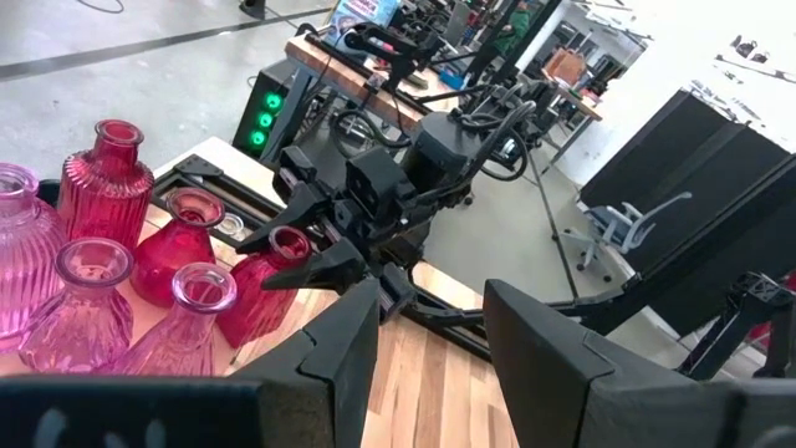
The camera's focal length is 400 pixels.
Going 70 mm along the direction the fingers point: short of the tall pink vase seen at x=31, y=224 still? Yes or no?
yes

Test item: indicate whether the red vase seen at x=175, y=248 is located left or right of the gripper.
Left.

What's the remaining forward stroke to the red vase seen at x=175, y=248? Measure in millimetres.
Still 215 mm.

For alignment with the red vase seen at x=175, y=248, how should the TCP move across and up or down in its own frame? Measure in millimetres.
The in-plane displacement from the gripper axis to the red vase seen at x=175, y=248 amounts to 201 mm left and 76 mm down.

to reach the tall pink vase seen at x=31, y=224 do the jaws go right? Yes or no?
no

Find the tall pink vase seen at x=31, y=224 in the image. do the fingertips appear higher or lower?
The fingertips are lower in the image.

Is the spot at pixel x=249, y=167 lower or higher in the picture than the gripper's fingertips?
In the picture, the spot at pixel x=249, y=167 appears higher than the gripper's fingertips.

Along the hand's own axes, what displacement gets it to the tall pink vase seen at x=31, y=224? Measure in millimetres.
The gripper should go 232 mm left, 24 mm down and 128 mm forward.

